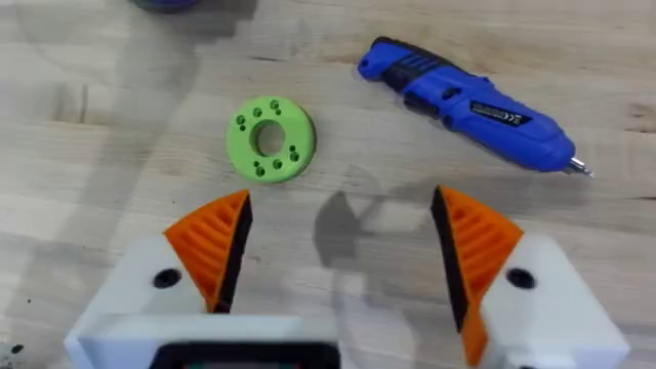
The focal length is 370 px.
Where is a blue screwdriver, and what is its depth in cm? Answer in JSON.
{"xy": [452, 95], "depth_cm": 33.2}
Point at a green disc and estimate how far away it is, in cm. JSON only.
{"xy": [264, 111], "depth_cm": 37.9}
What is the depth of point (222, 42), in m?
0.414
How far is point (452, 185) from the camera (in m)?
0.365
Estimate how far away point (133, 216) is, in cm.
41.6
